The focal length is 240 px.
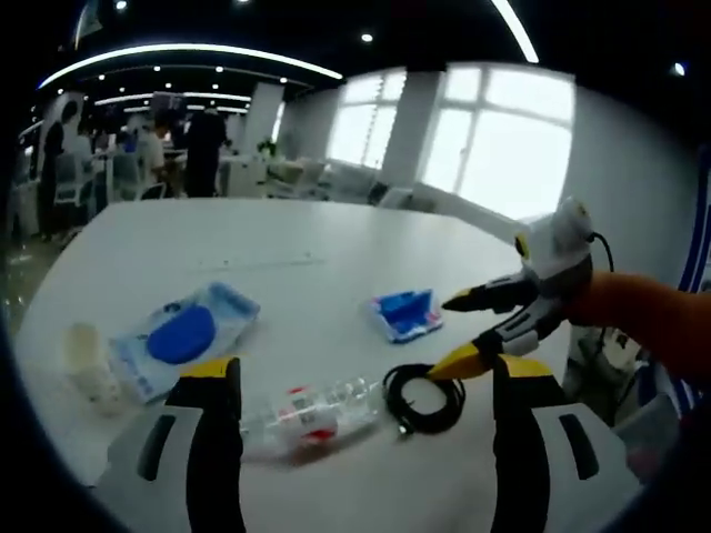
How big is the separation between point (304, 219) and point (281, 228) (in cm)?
15.4

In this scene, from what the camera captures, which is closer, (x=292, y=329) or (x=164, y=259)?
(x=292, y=329)

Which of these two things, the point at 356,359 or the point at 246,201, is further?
the point at 246,201

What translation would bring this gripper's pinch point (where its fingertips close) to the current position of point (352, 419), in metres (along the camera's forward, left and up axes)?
(0.056, 0.009, -0.096)

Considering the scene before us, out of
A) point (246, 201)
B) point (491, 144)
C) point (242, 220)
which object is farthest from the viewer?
point (491, 144)

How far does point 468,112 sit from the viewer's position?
2.151m

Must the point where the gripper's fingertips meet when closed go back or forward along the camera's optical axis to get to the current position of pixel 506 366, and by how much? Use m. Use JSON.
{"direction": "back", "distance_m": 0.040}

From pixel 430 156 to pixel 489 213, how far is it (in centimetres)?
107.7

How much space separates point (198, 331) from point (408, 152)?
10.169ft

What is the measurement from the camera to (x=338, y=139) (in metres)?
4.058

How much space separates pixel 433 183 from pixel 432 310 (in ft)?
8.384

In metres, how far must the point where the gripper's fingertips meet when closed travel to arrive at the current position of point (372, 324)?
0.258

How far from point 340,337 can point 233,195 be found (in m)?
2.970

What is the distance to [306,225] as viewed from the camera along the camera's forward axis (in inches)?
29.43

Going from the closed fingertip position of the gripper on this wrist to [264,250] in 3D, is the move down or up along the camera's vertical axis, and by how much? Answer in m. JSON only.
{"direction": "up", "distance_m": 0.072}

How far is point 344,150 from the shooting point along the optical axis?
392.6cm

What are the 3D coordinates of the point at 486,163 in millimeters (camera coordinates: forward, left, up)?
(2115, -1279, 1014)

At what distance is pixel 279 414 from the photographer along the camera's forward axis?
14.9 cm

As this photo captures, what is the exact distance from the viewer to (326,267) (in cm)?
52.1

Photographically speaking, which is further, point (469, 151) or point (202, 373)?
point (469, 151)

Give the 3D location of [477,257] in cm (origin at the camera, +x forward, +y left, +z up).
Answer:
(93.2, -48.0, 1.1)

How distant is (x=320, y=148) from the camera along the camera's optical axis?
4.431 metres

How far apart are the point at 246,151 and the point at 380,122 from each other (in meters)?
3.342

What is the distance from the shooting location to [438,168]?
8.542 feet

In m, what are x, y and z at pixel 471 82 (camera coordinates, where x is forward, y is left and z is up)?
(2.013, -1.273, 2.116)

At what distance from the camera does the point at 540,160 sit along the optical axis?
5.360ft

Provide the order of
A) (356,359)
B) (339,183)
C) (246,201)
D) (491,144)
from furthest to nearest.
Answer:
1. (339,183)
2. (491,144)
3. (246,201)
4. (356,359)
